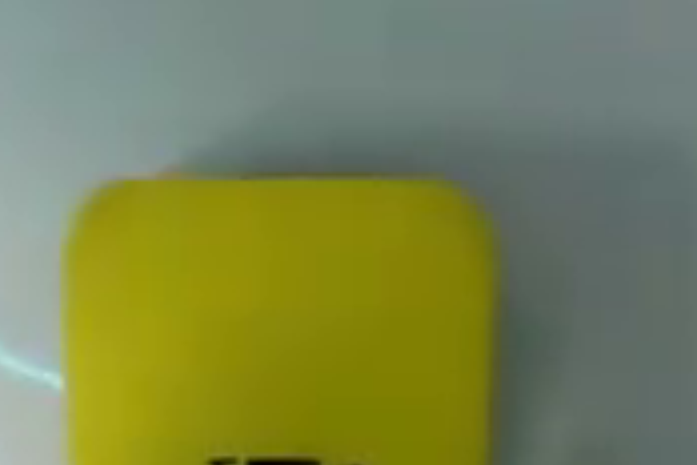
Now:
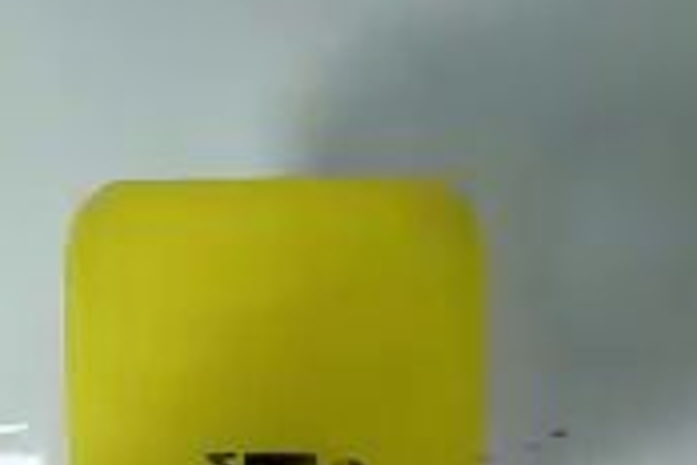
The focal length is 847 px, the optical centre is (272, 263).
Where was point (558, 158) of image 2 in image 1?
hidden
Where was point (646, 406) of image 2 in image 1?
out of view
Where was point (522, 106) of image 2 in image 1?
hidden
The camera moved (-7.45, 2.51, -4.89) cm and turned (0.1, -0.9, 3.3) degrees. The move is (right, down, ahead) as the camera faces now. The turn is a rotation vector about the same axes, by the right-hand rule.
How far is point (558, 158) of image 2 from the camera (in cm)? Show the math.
Match in image 1: hidden, so can't triangulate
Depth ≈ 16.9 cm
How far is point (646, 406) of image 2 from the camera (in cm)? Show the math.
Match in image 1: out of view, so can't triangulate
Depth ≈ 16.9 cm
